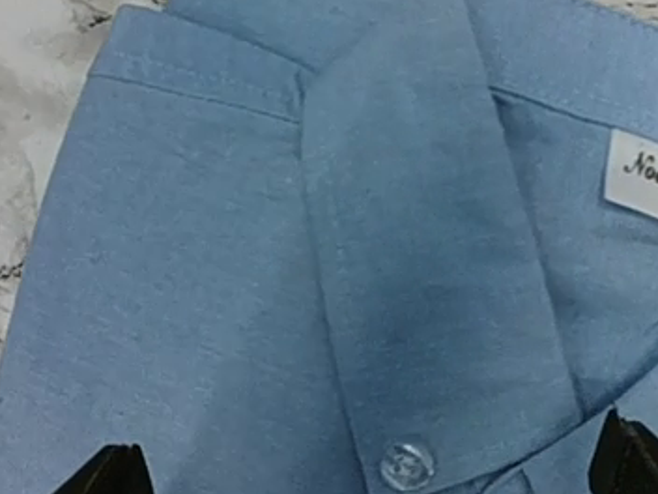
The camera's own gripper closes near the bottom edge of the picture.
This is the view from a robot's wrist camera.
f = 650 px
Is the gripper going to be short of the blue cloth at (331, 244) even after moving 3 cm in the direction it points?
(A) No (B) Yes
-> B
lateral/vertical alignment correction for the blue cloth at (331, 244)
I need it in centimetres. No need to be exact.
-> left 1 cm and up 1 cm
